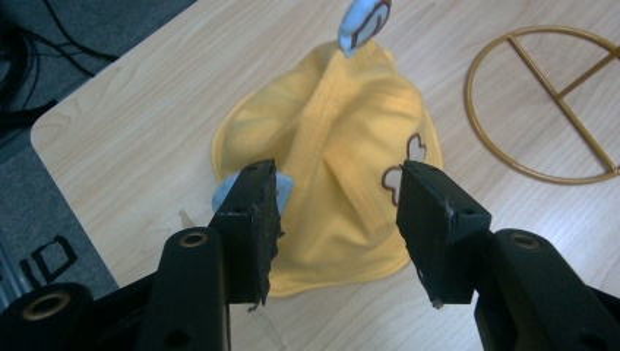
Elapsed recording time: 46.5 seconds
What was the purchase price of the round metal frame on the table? The photo cannot show that.
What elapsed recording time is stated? The stated elapsed recording time is 46.5 seconds.
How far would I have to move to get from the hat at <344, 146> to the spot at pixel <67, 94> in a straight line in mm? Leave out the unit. 1292
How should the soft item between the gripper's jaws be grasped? Gently, by pinching a fold
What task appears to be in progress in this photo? The gripper appears to be positioned to pick up a piece of soft fabric from the table.
